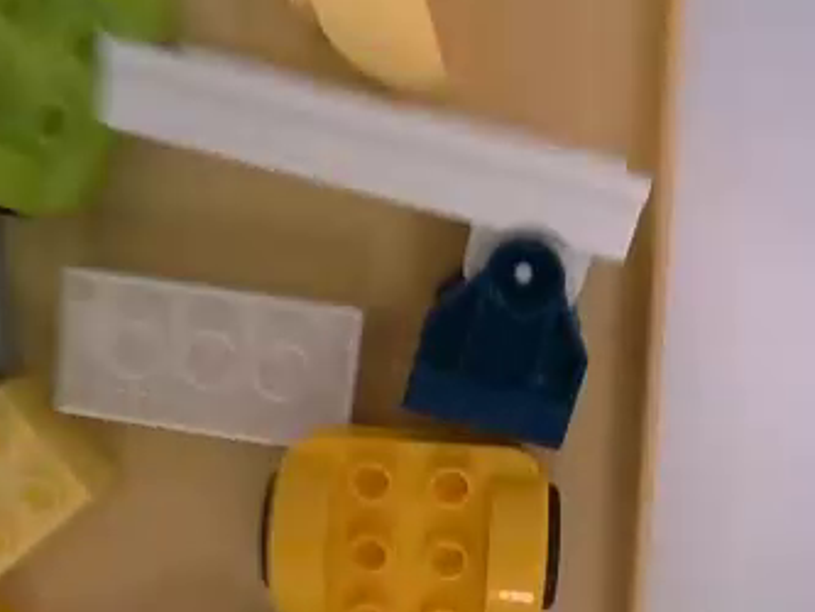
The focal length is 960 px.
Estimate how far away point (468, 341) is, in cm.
18.4
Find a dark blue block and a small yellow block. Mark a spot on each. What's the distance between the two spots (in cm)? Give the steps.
Dark blue block: pixel (502, 356), depth: about 18.4 cm
Small yellow block: pixel (13, 471), depth: about 21.3 cm
Offset across the image: about 10.9 cm
Depth offset = 21.3 - 18.4 = 2.9 cm
Distance = sqrt(offset across the image^2 + depth offset^2) = sqrt(10.9^2 + 2.9^2) = 11.3 cm
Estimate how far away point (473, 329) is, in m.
0.183
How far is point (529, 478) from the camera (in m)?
0.195
